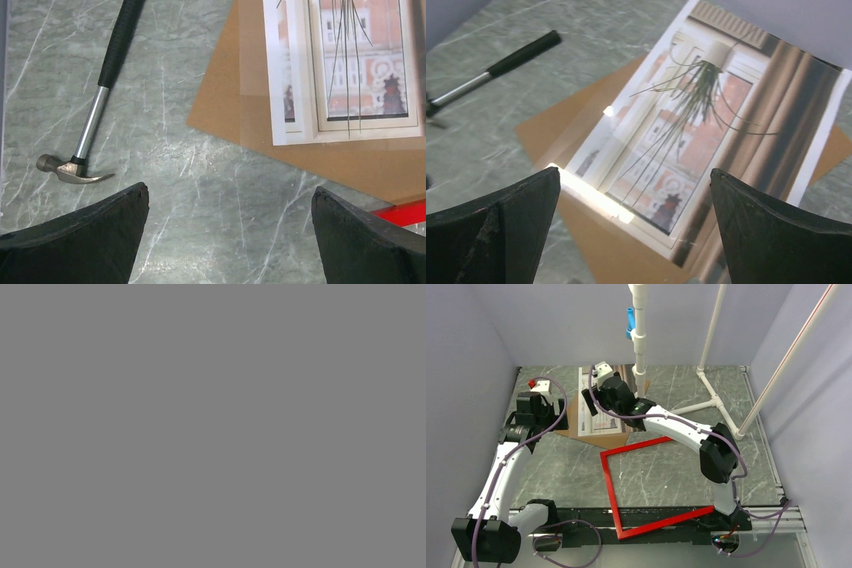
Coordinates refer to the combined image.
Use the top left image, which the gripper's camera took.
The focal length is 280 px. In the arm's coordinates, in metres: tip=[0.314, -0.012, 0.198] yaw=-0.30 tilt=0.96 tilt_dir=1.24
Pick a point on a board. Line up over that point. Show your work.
Board: at (240, 110)
Where the gripper would land: (230, 182)
Offset right in the picture ≈ 0.009 m
Offset up in the picture ≈ 0.086 m
Picture right, in the arm's axes = (cos(yaw), sin(yaw)) = (cos(-0.30), sin(-0.30)) = (0.955, -0.296)
Picture up, in the arm's axes = (-sin(yaw), cos(yaw)) = (0.296, 0.955)
Move = offset right × picture right + offset up × picture up = 0.009 × (0.955, -0.296) + 0.086 × (0.296, 0.955) = (0.034, 0.079) m
Goal = tip + move = (0.314, -0.012) + (0.034, 0.079) = (0.348, 0.067) m
Length of the move = √(0.034² + 0.079²) = 0.086 m
Already lined up (within 0.02 m)? 0.086 ≥ 0.02, so no
